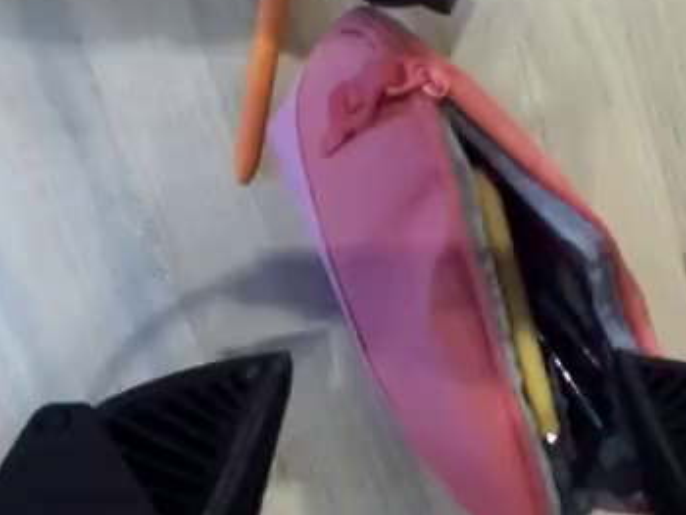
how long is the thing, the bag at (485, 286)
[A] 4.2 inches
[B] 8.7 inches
B
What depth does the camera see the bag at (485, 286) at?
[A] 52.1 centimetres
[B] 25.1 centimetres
B
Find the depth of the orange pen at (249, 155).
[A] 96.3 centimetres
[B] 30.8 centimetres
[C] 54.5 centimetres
B
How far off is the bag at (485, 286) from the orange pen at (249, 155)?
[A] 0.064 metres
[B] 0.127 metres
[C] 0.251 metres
B
